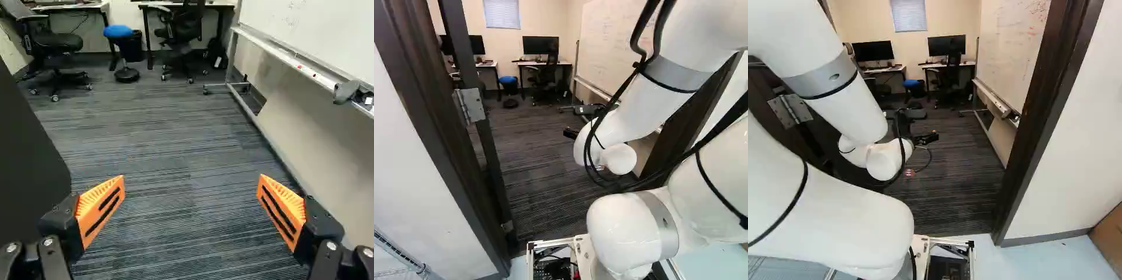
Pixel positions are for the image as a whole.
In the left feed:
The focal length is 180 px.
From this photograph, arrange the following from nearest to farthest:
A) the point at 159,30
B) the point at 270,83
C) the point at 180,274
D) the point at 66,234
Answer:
1. the point at 66,234
2. the point at 180,274
3. the point at 270,83
4. the point at 159,30

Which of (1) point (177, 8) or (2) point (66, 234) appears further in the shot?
(1) point (177, 8)

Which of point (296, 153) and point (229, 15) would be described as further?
point (229, 15)

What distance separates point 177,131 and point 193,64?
166.7 centimetres

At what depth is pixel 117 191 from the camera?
0.584ft

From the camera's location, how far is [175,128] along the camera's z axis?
1.594 metres

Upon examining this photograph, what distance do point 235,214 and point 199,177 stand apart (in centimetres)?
31.7

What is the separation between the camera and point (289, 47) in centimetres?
101.9

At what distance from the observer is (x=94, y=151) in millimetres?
1361

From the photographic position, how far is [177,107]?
1.860 metres

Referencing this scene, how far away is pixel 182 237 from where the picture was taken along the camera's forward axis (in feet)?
3.024

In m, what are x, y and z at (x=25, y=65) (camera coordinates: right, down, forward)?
(-2.313, -1.077, 2.505)

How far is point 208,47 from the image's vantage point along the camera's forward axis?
113.65 inches

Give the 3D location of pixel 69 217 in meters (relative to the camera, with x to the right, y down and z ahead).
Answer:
(-0.077, 0.051, 0.116)

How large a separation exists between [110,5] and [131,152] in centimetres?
246.7

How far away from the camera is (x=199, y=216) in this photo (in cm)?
101.1

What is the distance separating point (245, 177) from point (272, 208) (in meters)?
1.117
